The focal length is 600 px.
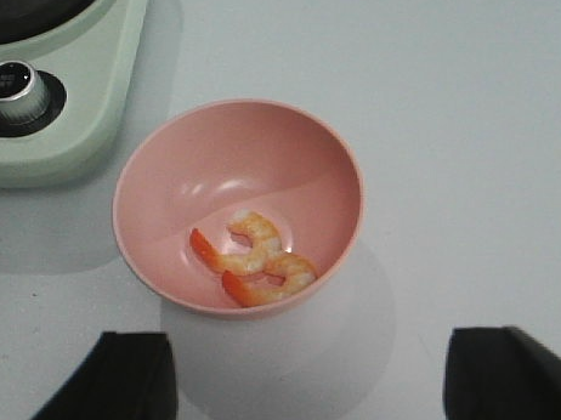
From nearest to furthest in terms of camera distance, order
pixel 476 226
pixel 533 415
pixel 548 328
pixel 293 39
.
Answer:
pixel 533 415, pixel 548 328, pixel 476 226, pixel 293 39

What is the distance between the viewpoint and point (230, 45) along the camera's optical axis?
45.9 centimetres

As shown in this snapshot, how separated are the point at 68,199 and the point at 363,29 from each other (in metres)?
0.251

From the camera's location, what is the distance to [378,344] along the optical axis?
33.9cm

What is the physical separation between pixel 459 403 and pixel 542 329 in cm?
26.5

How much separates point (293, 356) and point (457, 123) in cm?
19.9

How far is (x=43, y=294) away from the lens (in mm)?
363

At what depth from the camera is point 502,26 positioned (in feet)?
1.502

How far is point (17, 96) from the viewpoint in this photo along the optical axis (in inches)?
13.17

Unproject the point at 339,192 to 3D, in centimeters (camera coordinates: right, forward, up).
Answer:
(3.4, 33.8, 1.0)

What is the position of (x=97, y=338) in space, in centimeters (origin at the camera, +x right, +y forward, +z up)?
(-10.5, 34.7, -7.3)

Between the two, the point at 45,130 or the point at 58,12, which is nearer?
the point at 45,130

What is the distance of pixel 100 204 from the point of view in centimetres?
39.3

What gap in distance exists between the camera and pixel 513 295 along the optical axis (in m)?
0.349

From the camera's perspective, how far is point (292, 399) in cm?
32.6

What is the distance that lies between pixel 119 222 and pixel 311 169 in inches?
4.56

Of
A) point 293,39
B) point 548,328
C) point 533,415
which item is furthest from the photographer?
point 293,39

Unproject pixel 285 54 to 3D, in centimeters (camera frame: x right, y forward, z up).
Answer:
(0.4, 45.3, 11.8)

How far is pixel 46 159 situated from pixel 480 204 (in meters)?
0.263

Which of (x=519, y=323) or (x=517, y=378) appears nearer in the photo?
(x=517, y=378)

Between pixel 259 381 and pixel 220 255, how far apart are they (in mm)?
76

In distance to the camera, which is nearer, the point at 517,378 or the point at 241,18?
the point at 517,378

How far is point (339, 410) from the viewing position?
0.321 m
